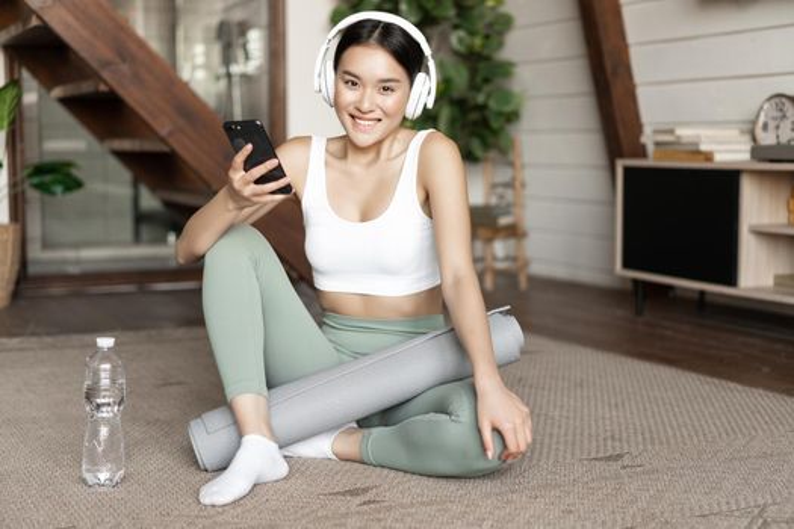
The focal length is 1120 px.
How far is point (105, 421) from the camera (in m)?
1.89
